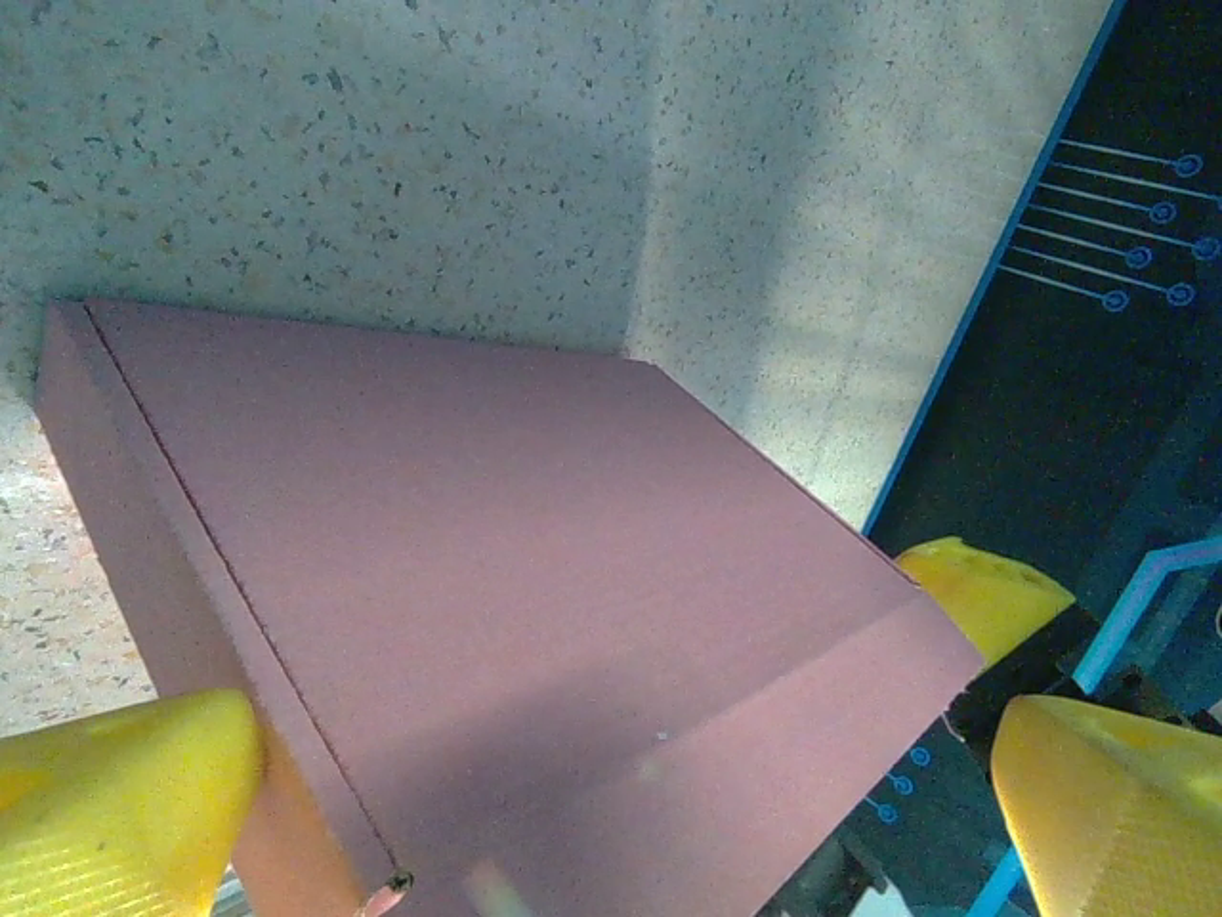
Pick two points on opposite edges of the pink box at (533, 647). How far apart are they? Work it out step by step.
Real size ≈ 18.5 cm
Edges: (118, 601), (953, 694)
Apparent size = √((953 - 118)² + (694 - 601)²) = 840 px
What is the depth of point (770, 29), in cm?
27.1
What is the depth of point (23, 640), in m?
0.17
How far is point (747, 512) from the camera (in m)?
0.21
